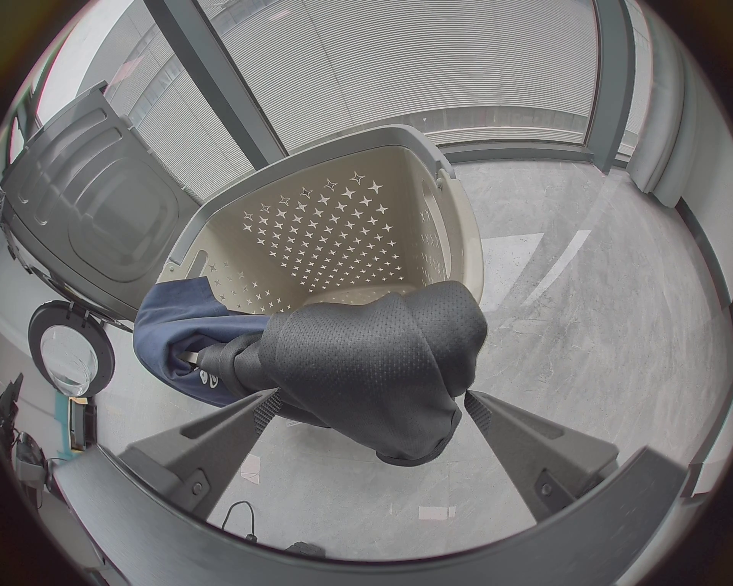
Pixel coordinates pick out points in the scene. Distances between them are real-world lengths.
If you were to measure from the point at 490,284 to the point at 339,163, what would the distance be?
16.46 inches

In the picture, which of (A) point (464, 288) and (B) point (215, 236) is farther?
(B) point (215, 236)

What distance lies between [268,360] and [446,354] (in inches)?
3.24

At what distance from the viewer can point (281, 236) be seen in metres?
0.351

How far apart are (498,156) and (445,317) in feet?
3.203

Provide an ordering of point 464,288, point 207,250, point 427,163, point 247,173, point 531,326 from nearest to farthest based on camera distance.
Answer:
point 464,288 → point 427,163 → point 207,250 → point 531,326 → point 247,173

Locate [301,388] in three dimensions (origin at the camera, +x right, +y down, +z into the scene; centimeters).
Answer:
(-3.0, 4.3, 8.1)

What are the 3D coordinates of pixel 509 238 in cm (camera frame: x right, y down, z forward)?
(40.0, -15.2, 47.4)

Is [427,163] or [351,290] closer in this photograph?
[427,163]

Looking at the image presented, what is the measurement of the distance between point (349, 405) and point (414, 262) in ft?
1.106

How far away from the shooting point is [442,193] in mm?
132

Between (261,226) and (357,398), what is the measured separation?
0.355 meters

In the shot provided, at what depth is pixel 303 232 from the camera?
346 mm

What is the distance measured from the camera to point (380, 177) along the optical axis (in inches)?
9.72

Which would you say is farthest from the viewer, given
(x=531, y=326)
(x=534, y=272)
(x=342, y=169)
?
(x=534, y=272)

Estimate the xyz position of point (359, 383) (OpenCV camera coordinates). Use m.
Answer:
(-0.003, 0.036, 0.074)

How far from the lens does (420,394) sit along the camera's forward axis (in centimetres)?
7.4

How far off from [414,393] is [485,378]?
0.374 metres

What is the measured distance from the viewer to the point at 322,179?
0.255 m

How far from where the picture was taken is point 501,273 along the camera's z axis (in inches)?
17.20

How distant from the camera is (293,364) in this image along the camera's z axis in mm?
81

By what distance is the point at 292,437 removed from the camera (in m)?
0.389

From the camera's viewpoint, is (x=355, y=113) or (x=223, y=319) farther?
(x=355, y=113)
